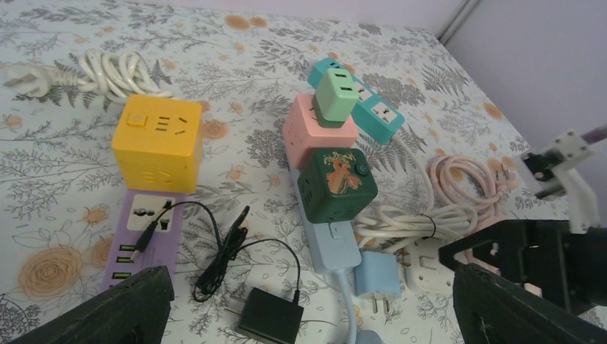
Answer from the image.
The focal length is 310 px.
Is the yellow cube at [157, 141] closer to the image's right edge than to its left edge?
No.
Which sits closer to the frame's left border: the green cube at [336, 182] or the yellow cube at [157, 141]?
The yellow cube.
